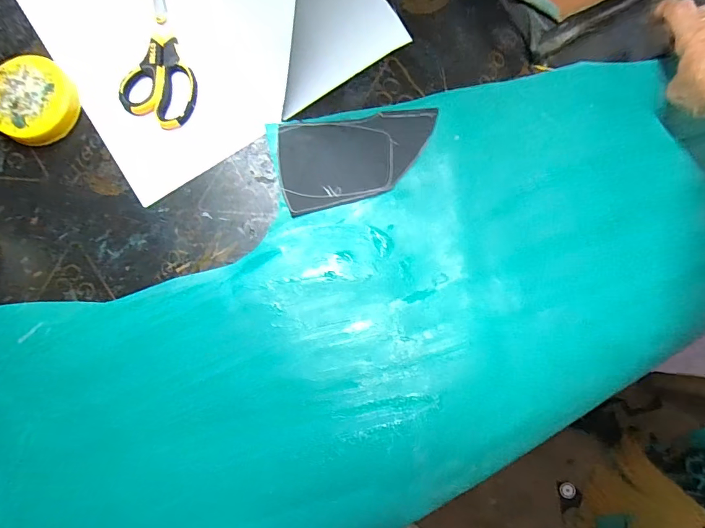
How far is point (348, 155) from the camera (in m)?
0.41
